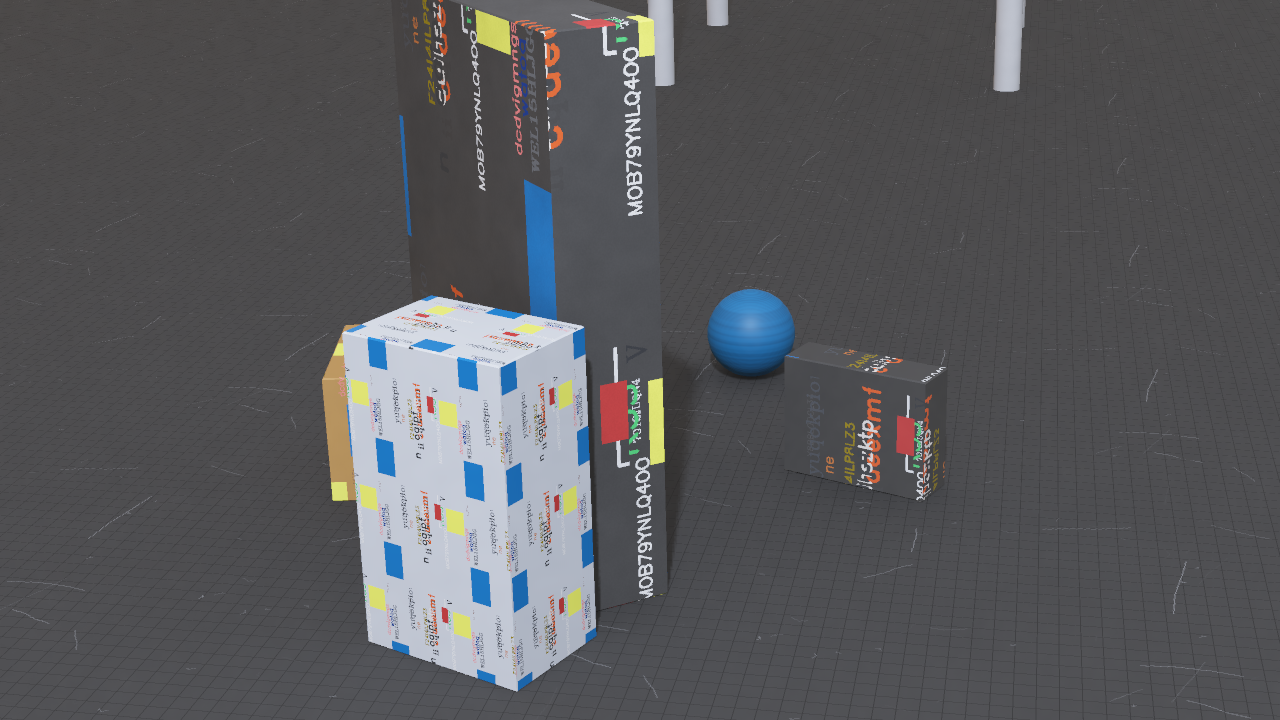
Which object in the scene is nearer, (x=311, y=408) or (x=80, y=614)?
(x=80, y=614)

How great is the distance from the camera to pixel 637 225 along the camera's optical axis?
86.6cm

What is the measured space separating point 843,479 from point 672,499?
0.098 metres

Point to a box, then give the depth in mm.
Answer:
(473, 487), 825 mm

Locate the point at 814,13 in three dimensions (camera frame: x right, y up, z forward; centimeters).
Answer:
(23.4, 46.4, 251.5)

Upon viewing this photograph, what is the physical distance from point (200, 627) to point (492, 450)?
0.673 feet

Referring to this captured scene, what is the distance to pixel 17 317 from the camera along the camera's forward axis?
1.380 meters

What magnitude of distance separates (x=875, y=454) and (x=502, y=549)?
287 millimetres

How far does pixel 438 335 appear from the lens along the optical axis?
0.835m

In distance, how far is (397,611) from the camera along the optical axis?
2.883ft

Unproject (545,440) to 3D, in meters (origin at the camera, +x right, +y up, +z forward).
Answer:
(-0.042, -0.036, 0.833)

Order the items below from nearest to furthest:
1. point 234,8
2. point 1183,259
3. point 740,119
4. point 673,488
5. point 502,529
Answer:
point 502,529, point 673,488, point 1183,259, point 740,119, point 234,8

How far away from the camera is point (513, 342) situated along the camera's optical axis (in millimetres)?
823

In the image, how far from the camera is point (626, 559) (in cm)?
91.9

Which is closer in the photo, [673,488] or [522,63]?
[522,63]

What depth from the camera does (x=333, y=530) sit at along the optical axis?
101.8 centimetres

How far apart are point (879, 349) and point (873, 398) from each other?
0.789 feet

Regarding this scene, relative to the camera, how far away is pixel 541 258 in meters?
0.864
